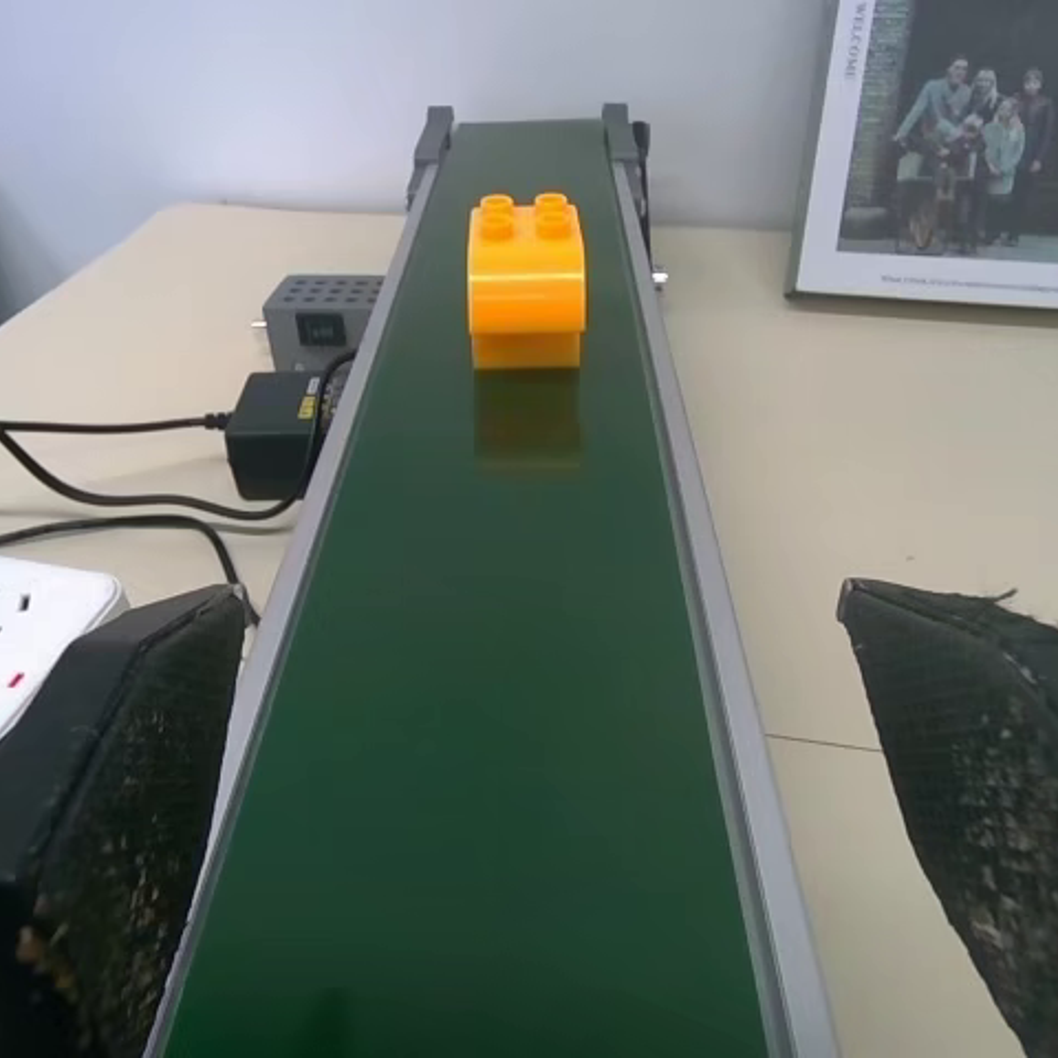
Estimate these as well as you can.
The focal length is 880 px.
The object referred to as the block is roughly 2.0 inches long.
A gripper closing on the block needs an opening of about 1.3 inches.
